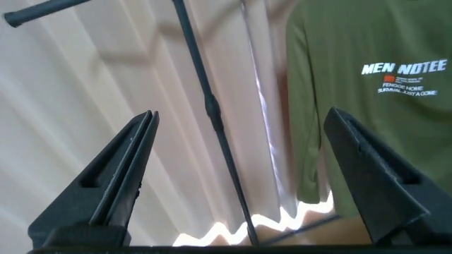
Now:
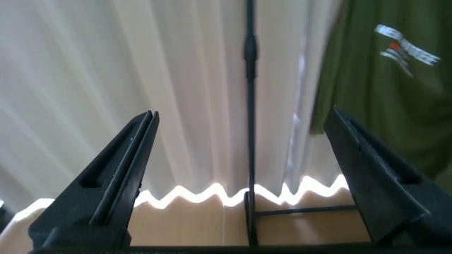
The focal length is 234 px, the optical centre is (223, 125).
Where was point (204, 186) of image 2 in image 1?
[206, 228]
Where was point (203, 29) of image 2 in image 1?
[170, 92]
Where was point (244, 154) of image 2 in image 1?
[235, 189]
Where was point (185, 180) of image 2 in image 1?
[186, 227]
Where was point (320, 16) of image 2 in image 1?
[267, 62]
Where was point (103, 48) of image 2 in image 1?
[83, 128]
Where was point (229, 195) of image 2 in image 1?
[232, 232]
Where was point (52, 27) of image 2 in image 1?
[34, 121]
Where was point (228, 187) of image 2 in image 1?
[229, 224]
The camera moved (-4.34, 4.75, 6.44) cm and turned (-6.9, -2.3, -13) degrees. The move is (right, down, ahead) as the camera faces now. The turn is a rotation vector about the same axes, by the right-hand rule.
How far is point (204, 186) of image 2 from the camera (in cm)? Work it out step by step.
In image 1: (206, 228)
Lens distortion: small
Without the rotation = (206, 228) rotated by (6.9, 2.3, 13) degrees = (197, 191)
Parallax in x = 197 - 204 = -7 px, too small to triangulate
Estimated depth: about 114.0 cm
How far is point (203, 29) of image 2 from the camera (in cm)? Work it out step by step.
In image 1: (170, 92)
Lens distortion: small
Without the rotation = (170, 92) rotated by (6.9, 2.3, 13) degrees = (191, 53)
Parallax in y = 53 - 29 = 24 px
Pixels from centre = 53 - 125 = -72 px
Depth = (focal length * move down - pixels from centre * move ahead) / parallax = (234 * 4.75 - (-72) * 6.44) / 24 = (1111.5 - (-463.68)) / 24 = 1575.18 / 24 = 65.6 cm
